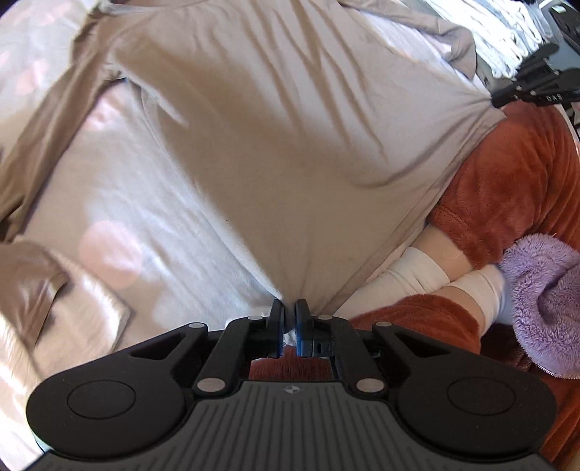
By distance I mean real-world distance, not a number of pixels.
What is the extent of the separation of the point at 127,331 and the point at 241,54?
0.321 meters

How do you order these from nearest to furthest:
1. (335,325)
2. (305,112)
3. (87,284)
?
(335,325) → (87,284) → (305,112)

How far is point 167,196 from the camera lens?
22.7 centimetres

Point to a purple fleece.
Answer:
[543, 297]

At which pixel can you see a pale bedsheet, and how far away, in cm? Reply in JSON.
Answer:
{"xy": [120, 217], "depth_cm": 21.6}

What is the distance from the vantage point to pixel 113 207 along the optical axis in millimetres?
215

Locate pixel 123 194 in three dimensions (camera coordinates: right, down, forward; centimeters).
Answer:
(-16.0, -4.5, 21.8)

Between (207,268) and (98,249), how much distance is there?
0.369ft

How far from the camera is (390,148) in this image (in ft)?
0.919

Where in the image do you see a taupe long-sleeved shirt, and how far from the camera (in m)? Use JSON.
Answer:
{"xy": [276, 137], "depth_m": 0.254}

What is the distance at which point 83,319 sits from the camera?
19.5cm

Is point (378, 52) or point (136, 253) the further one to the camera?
point (378, 52)

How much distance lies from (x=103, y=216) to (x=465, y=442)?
285mm

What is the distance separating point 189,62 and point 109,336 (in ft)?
0.988

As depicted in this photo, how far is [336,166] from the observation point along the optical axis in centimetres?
26.3

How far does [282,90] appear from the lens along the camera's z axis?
26.1 centimetres

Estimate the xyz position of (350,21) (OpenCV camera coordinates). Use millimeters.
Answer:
(88, -329, 299)

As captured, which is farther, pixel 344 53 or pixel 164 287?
pixel 344 53

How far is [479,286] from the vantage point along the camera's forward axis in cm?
23.2

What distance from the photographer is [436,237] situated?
10.06 inches
